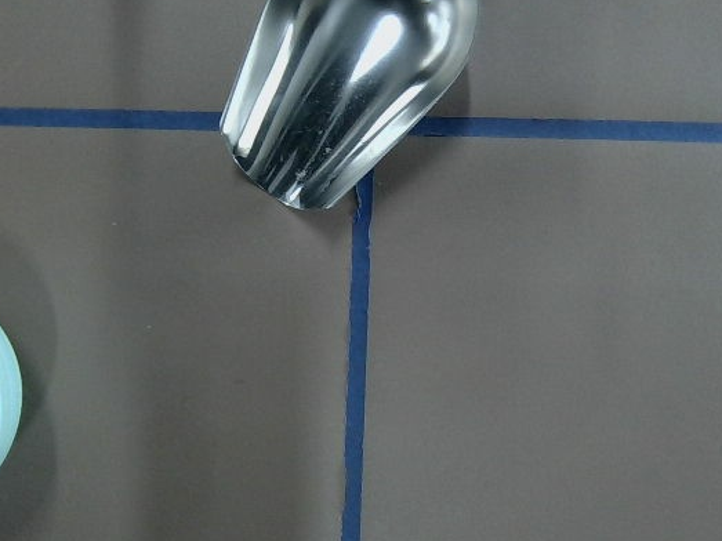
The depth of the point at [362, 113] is 313 millimetres.
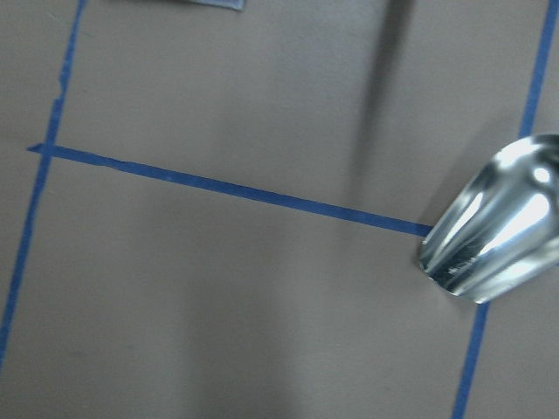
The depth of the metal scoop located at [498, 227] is 321 millimetres.
